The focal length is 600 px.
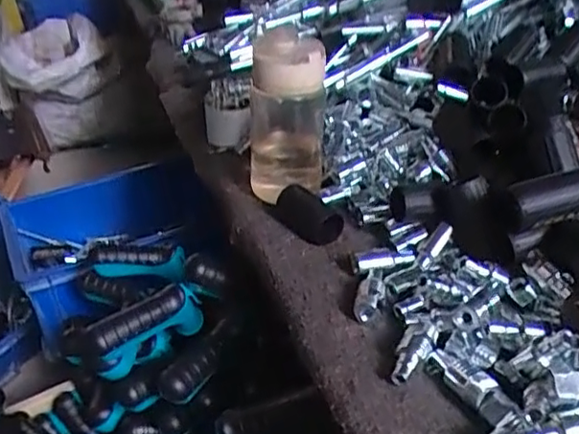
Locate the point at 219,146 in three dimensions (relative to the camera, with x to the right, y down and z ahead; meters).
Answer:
(-0.082, -0.083, 0.699)

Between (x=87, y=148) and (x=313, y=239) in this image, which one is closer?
(x=313, y=239)

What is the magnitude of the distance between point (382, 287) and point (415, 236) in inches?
2.92

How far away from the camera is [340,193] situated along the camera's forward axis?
0.58 m

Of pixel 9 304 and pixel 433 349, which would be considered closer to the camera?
pixel 433 349

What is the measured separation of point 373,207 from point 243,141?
176 mm

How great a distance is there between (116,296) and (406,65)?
46.0 centimetres

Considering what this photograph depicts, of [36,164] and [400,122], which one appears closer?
[400,122]

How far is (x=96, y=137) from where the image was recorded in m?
2.18

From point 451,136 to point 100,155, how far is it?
192.1 cm

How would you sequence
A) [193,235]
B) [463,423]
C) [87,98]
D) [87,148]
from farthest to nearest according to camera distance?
[87,148] > [87,98] > [193,235] > [463,423]

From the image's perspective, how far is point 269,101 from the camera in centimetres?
57.3

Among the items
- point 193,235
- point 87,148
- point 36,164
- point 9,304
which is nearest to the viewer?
point 193,235

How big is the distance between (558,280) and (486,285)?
0.05 metres

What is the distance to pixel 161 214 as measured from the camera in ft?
3.86

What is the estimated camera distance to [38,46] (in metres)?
2.00

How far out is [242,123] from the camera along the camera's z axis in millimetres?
654

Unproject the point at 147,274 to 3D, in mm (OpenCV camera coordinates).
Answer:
(-178, 72, 751)

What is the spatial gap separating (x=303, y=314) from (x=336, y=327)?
0.097 feet

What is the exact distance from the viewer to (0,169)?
151.6 cm

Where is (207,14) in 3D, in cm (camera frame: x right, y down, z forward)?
(-13.6, -33.5, 99.6)

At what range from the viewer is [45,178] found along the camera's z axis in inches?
60.51

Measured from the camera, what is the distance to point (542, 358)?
0.37 m
